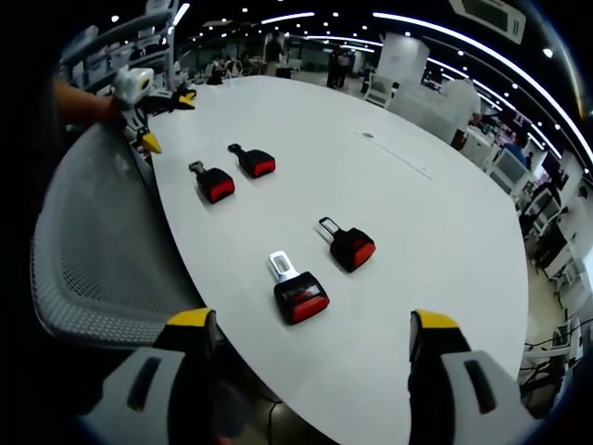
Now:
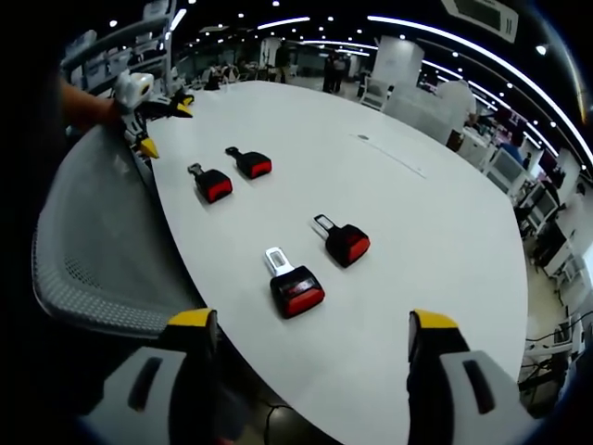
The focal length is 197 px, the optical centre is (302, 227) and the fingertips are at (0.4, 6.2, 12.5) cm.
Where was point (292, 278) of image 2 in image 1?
[296, 284]
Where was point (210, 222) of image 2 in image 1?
[212, 222]
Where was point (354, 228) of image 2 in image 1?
[359, 232]
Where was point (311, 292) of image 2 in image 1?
[316, 299]
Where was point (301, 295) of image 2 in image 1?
[306, 302]
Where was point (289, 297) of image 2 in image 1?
[293, 304]
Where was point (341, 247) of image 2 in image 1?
[346, 252]
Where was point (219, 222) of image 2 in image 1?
[221, 223]
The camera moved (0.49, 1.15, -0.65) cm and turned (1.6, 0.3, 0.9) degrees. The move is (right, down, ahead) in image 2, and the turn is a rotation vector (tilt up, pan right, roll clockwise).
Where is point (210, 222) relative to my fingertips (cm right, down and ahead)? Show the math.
Same point in image 1: (212, 222)
Lens distortion: small
Without the rotation = (212, 222) rotated by (-1.6, -0.3, -0.9) degrees = (211, 229)
Shift in y = 229 − 222 = 7 px, too small to triangulate
Depth by eye ≈ 28.1 cm
Right of the camera ≈ -14.2 cm
Down from the camera ≈ -0.8 cm
Offset = (right, down, depth) − fingertips = (-14.2, -0.8, 28.1) − (0.4, 6.2, 12.5) = (-14.6, -7.0, 15.6) cm
Is that point where the fingertips would close? no
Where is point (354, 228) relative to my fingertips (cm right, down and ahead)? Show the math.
Same point in image 1: (359, 232)
Lens distortion: small
Without the rotation = (359, 232) rotated by (-1.6, -0.3, -0.9) degrees = (358, 237)
Shift in y = 237 − 228 = 9 px, too small to triangulate
Depth by eye ≈ 27.2 cm
Right of the camera ≈ 7.4 cm
Down from the camera ≈ 0.2 cm
Offset = (right, down, depth) − fingertips = (7.4, 0.2, 27.2) − (0.4, 6.2, 12.5) = (7.0, -6.0, 14.7) cm
Is that point where the fingertips would close? no
